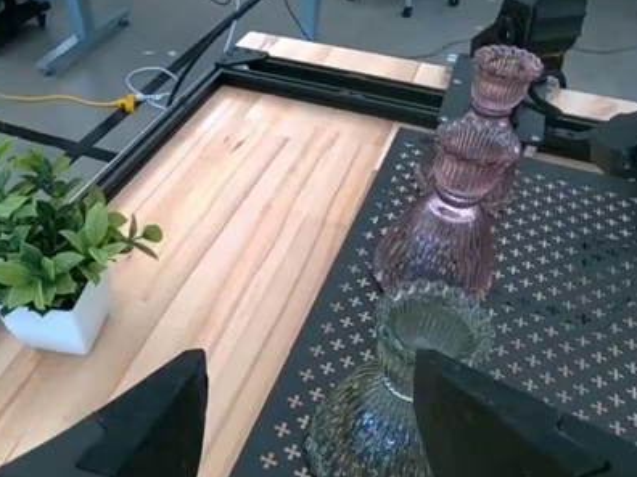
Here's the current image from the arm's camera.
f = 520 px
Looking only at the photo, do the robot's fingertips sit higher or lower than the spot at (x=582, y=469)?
higher

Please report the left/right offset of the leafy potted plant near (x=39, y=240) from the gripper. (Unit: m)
0.165 metres to the left

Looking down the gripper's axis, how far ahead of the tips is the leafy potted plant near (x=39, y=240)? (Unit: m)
0.244 metres

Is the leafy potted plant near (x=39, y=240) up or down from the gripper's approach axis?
down

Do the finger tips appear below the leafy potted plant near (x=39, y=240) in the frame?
yes

